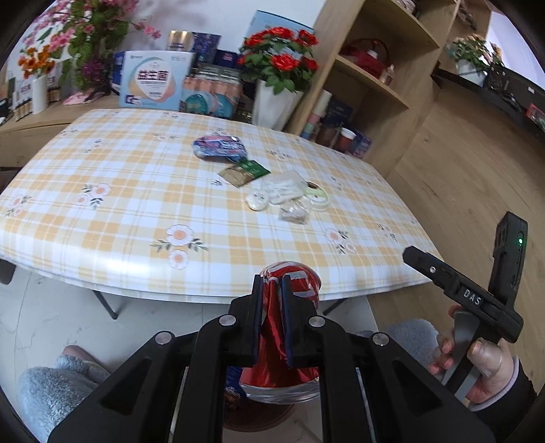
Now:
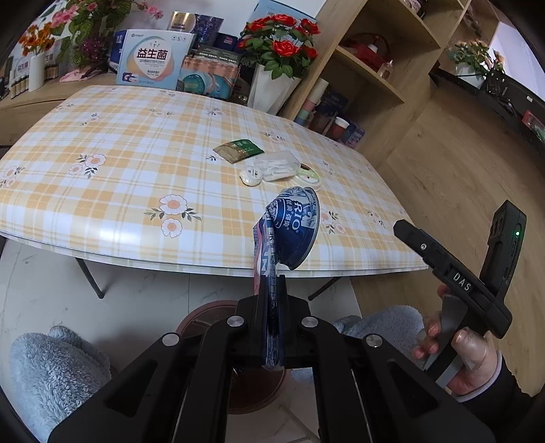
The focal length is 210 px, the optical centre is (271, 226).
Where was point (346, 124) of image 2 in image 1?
[352, 135]
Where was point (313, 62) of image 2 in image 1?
[314, 74]
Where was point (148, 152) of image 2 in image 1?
[152, 180]
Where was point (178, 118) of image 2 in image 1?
[182, 142]
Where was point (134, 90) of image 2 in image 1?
[137, 113]
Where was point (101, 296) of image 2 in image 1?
[115, 317]
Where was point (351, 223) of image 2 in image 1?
[362, 240]
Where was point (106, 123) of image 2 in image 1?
[110, 149]
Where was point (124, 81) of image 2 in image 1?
[128, 103]
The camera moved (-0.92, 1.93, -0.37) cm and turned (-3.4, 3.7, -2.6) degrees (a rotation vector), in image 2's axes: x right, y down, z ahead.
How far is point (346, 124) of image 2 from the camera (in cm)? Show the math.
In image 1: (352, 135)
Lens distortion: too large to triangulate
Depth by eye ≈ 78.6 cm
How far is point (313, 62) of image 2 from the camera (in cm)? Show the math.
In image 1: (314, 74)
Lens distortion: too large to triangulate
Depth by eye ≈ 57.2 cm
